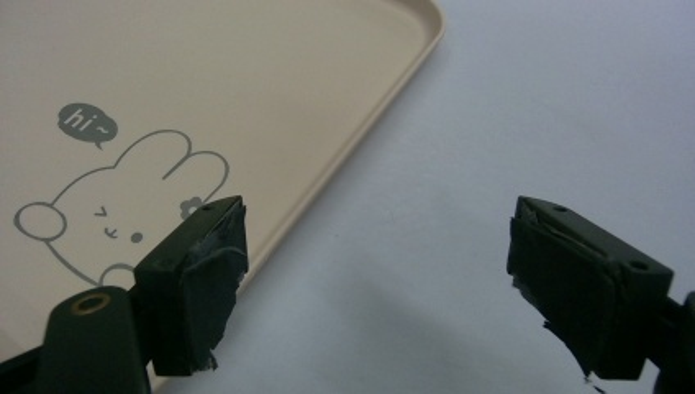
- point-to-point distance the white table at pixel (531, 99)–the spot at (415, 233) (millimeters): 113
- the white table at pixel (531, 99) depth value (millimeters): 201
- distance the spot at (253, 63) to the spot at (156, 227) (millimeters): 102
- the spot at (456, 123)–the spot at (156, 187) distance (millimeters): 149
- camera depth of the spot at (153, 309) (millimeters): 67
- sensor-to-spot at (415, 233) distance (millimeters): 156
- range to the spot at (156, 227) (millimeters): 146
